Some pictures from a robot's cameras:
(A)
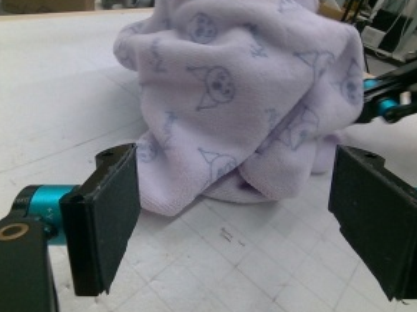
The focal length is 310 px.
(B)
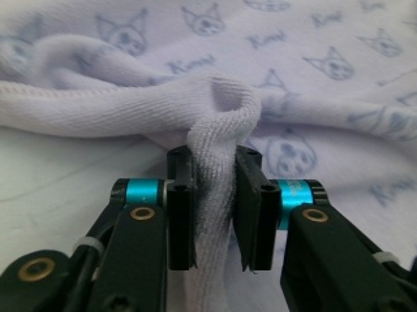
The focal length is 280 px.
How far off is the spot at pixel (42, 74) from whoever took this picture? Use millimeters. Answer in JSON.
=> {"result_mm": 99}
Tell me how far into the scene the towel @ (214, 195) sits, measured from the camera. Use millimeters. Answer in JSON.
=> {"result_mm": 91}
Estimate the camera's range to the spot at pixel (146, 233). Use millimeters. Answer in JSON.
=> {"result_mm": 62}
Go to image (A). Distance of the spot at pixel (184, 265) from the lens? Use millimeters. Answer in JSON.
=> {"result_mm": 156}
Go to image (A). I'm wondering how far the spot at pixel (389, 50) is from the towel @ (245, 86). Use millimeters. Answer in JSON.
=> {"result_mm": 3407}
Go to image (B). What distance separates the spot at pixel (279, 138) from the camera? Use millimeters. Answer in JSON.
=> {"result_mm": 125}
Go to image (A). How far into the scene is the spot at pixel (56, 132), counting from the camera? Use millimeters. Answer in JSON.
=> {"result_mm": 211}
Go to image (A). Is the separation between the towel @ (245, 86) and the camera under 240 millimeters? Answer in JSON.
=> {"result": true}
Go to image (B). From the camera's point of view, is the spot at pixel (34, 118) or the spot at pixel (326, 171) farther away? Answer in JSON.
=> {"result": "spot at pixel (326, 171)"}
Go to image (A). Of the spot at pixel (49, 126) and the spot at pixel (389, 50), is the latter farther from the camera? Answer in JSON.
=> {"result": true}
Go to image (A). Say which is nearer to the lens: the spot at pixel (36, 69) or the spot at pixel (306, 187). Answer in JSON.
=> {"result": "spot at pixel (306, 187)"}
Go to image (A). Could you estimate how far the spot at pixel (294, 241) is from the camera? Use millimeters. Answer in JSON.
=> {"result_mm": 183}
